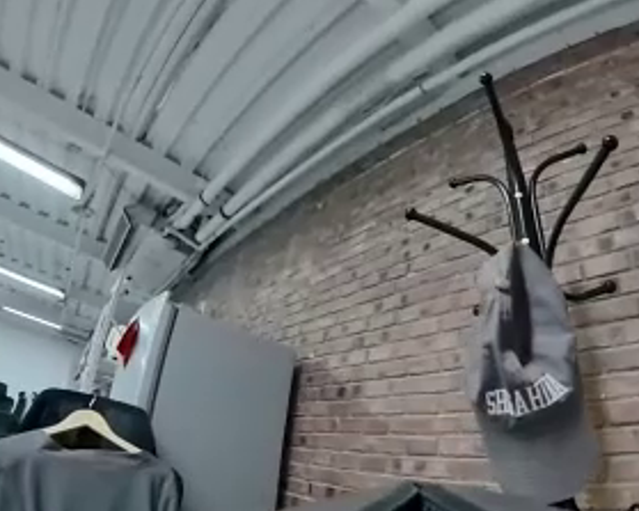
What's the depth to the cap at [525, 372]? 0.27 metres
What's the depth to pixel [379, 427]? 0.96 metres
What's the depth to pixel [198, 299]? 3.00 metres
What's the depth to pixel [115, 170]? 2.77 metres
What's the depth to pixel [163, 484]? 0.74 metres
What's the depth to pixel [564, 269]? 0.73 metres
How far off is pixel [413, 138] from whoever took this picture? 1.59 metres
Tell me the distance between the camera and pixel [184, 92]. 2.16 metres
